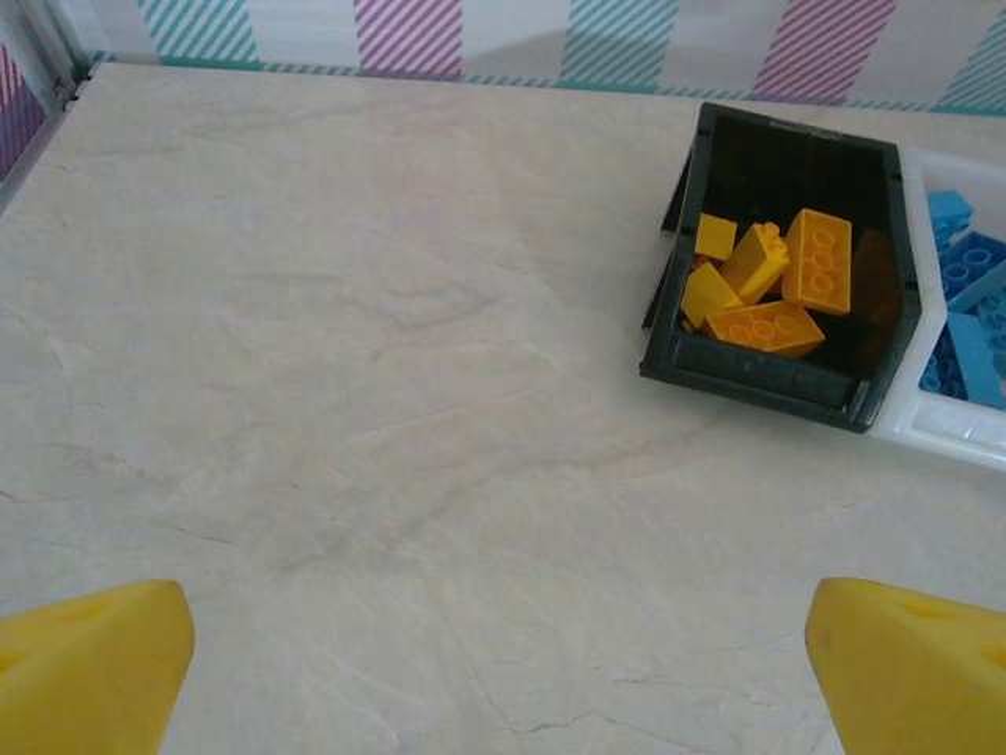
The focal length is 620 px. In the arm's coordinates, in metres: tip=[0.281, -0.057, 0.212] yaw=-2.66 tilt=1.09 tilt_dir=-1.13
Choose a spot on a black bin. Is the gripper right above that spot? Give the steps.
Black bin: at (755, 386)
Spot straight below the gripper: (458, 749)
Offset right in the picture ~ 0.149 m
Offset up in the picture ~ 0.160 m
Picture right, in the arm's axes = (cos(yaw), sin(yaw)) = (cos(-2.66), sin(-2.66)) = (-0.886, -0.463)
Picture up, in the arm's axes = (-sin(yaw), cos(yaw)) = (0.463, -0.886)
Move = offset right * picture right + offset up * picture up = 0.149 * (-0.886, -0.463) + 0.160 * (0.463, -0.886) = (-0.058, -0.211) m
Goal = tip + move = (0.281, -0.057) + (-0.058, -0.211) = (0.223, -0.268) m
Distance to move = sqrt((-0.058)**2 + (-0.211)**2) = 0.219 m
Lined up (within 0.02 m)? 0.219 >= 0.02, so no
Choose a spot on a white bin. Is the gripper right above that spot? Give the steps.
White bin: at (943, 433)
Spot straight below the gripper: (458, 749)
Offset right in the picture ~ 0.238 m
Offset up in the picture ~ 0.132 m
Picture right, in the arm's axes = (cos(yaw), sin(yaw)) = (cos(-2.66), sin(-2.66)) = (-0.886, -0.463)
Picture up, in the arm's axes = (-sin(yaw), cos(yaw)) = (0.463, -0.886)
Move = offset right * picture right + offset up * picture up = 0.238 * (-0.886, -0.463) + 0.132 * (0.463, -0.886) = (-0.150, -0.227) m
Goal = tip + move = (0.281, -0.057) + (-0.150, -0.227) = (0.131, -0.284) m
Distance to move = sqrt((-0.150)**2 + (-0.227)**2) = 0.272 m
Lined up (within 0.02 m)? 0.272 >= 0.02, so no
